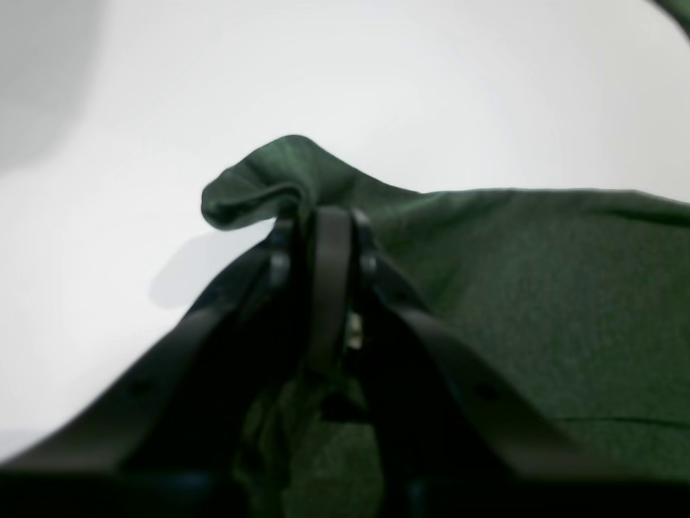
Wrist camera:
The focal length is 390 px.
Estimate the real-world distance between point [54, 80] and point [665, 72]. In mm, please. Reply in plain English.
Just about 375 mm.
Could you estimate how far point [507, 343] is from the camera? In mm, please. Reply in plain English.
Its depth is about 171 mm.
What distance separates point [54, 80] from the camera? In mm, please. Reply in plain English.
I'd estimate 168 mm.
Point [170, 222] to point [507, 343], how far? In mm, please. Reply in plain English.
Looks like 151 mm.
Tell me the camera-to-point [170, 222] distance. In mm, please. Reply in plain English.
Looks like 159 mm.
